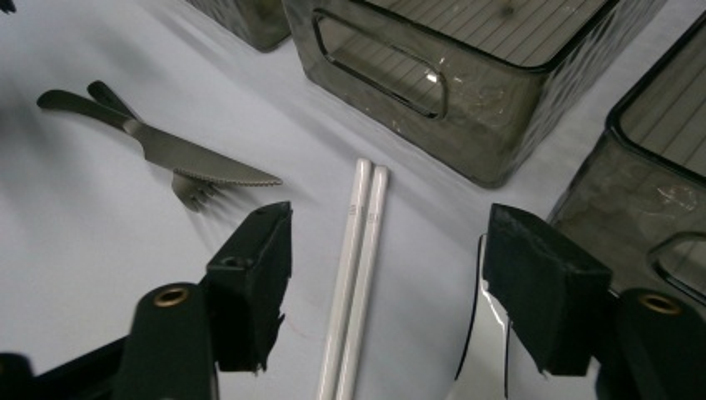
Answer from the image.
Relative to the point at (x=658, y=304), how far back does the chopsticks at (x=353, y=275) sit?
about 10.9 centimeters
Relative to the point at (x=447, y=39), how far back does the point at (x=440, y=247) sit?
about 4.1 centimeters
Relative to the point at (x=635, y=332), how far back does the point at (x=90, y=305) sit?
about 12.9 centimeters
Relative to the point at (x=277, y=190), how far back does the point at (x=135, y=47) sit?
about 9.4 centimeters
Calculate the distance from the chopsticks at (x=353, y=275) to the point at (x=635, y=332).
about 12.5 centimeters
